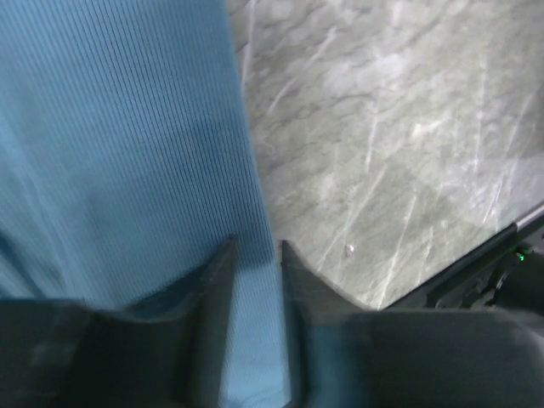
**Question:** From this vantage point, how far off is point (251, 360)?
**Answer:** About 186 millimetres.

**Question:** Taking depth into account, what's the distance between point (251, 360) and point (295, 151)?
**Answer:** About 119 millimetres.

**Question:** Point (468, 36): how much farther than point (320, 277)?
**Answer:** I'd say 83 millimetres.

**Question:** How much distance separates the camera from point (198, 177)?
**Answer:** It's 133 millimetres away.

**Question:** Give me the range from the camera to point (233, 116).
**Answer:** About 132 millimetres from the camera.

